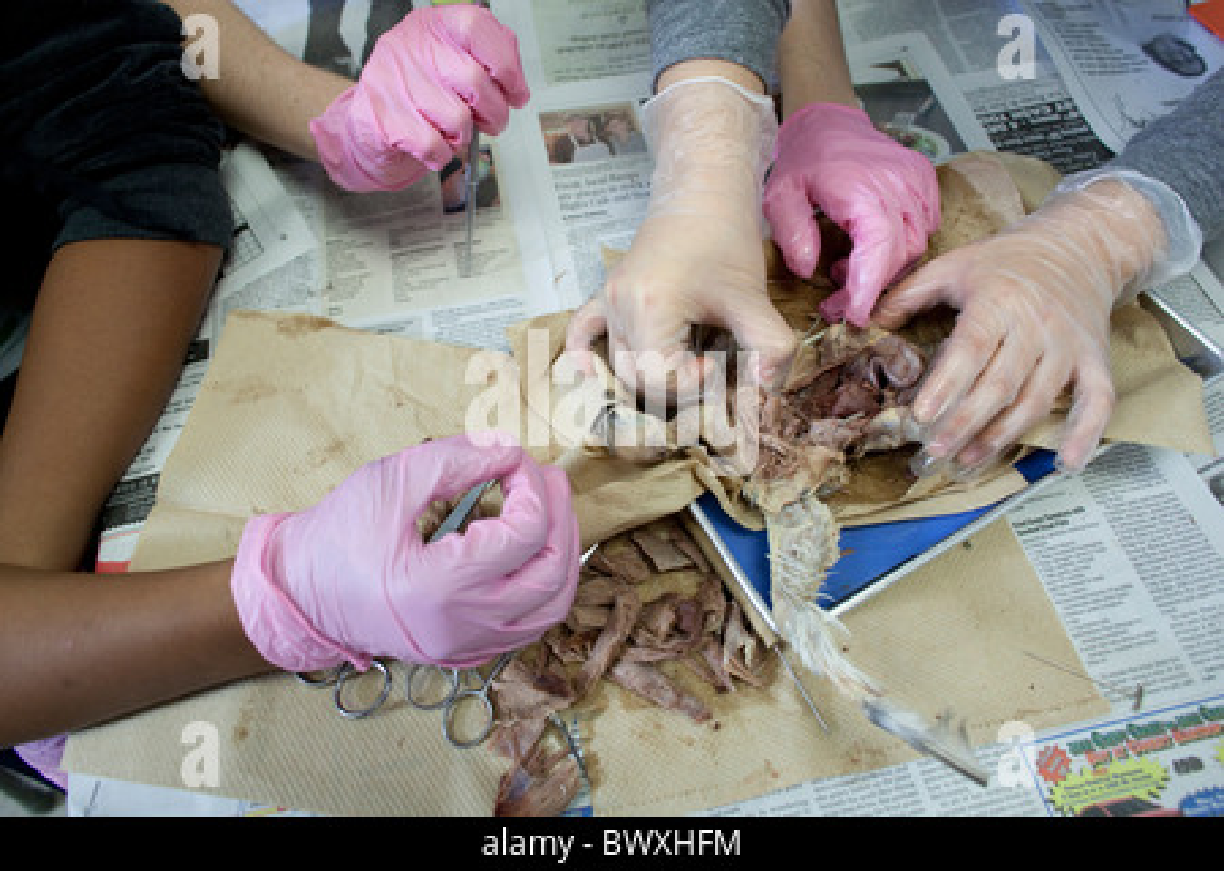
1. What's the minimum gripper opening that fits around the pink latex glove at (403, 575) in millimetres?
95
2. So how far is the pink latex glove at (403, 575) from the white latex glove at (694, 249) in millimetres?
218
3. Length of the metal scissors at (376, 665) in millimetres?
136
